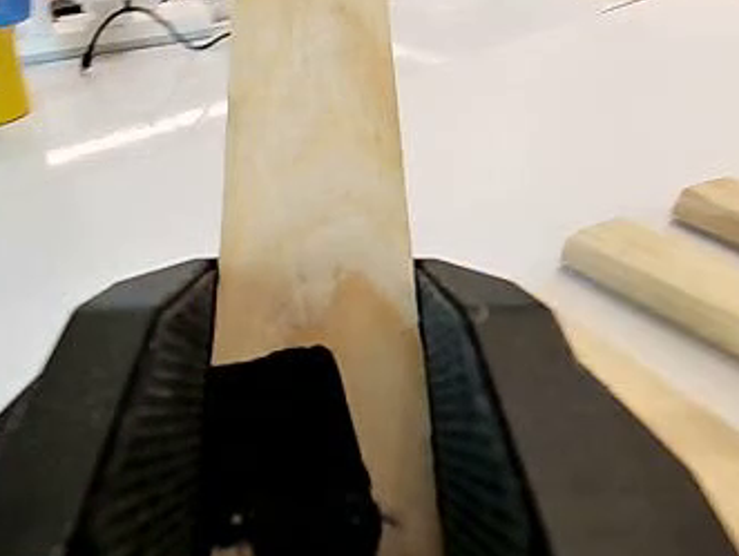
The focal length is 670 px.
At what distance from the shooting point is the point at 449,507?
0.08 metres

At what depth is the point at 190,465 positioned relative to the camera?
0.253 feet

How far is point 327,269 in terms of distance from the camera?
0.09 metres

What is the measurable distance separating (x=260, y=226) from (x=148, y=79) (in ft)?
2.03

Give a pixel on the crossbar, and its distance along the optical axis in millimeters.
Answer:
(306,74), 112 millimeters

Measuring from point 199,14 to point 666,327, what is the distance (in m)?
0.65

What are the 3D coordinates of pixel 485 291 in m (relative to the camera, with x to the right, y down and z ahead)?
(0.014, 0.001, 0.081)

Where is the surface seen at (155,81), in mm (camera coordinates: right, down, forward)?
(-212, -195, 641)

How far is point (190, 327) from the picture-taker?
81mm

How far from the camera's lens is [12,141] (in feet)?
1.74

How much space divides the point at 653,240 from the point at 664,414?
13.9 centimetres

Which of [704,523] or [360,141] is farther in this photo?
[360,141]

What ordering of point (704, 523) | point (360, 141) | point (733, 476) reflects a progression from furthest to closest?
point (733, 476) → point (360, 141) → point (704, 523)

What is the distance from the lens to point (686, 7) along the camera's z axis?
75.8 cm

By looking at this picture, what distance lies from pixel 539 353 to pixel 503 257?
0.31 meters

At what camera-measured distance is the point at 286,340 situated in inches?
3.51

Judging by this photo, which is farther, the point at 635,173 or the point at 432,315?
the point at 635,173

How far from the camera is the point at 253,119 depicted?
0.11m
